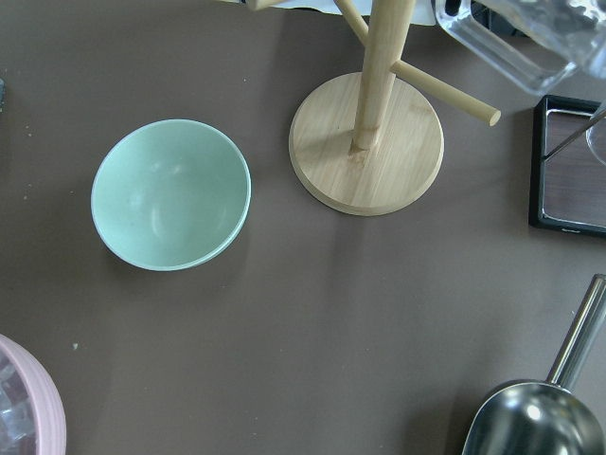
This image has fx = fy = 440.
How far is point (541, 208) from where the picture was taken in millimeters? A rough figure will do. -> 395
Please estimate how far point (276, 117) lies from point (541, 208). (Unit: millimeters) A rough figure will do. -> 265
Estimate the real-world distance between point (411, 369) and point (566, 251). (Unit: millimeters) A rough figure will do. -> 180
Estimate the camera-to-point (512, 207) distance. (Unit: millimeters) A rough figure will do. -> 413
